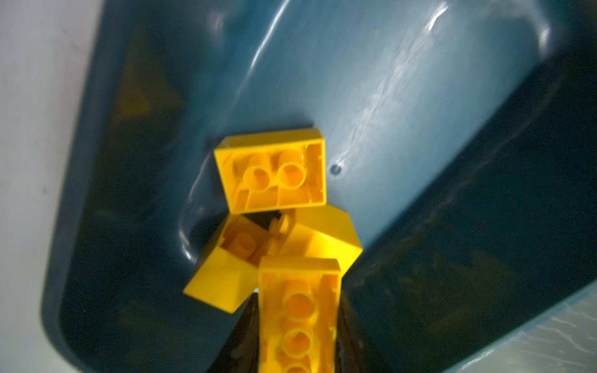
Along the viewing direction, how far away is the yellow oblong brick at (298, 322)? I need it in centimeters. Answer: 7
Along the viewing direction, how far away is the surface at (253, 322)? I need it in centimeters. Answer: 7
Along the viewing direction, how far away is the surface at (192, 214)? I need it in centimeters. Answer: 13
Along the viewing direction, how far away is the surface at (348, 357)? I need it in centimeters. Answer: 6
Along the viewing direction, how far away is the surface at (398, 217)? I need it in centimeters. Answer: 14
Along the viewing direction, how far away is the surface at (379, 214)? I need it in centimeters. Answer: 14
